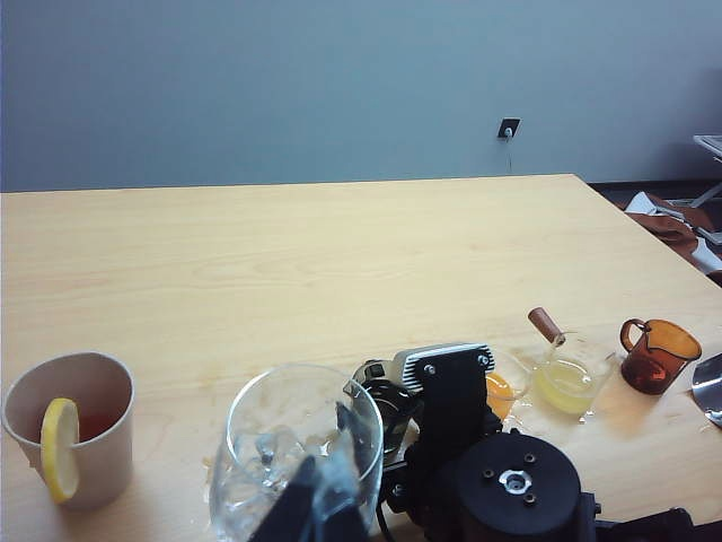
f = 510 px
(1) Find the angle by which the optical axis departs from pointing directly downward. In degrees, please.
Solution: 53
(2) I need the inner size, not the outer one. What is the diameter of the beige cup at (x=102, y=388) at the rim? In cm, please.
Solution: 7.0
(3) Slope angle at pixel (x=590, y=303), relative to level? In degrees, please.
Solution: 0
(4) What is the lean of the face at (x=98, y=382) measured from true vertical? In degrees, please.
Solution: 9
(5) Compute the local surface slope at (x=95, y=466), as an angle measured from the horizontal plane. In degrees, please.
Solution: 82
